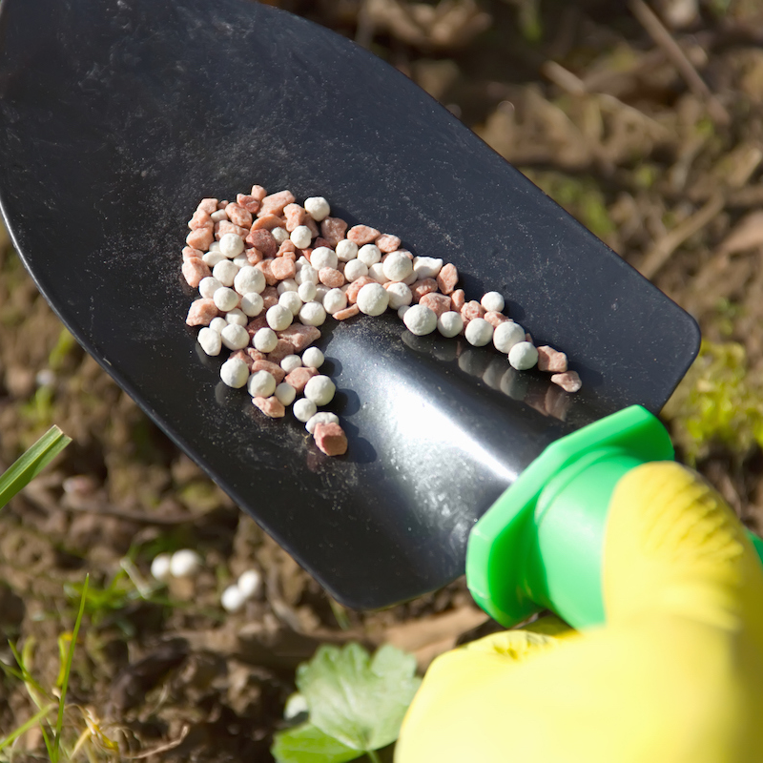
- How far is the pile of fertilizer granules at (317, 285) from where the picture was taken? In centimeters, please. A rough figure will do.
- 19 cm from the camera.
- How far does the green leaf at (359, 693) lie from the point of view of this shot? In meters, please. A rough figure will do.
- 0.19 m.
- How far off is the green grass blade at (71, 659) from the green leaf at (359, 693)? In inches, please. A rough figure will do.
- Somewhere around 2 in.
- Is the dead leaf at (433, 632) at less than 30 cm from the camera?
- yes
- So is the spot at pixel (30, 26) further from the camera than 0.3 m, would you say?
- no
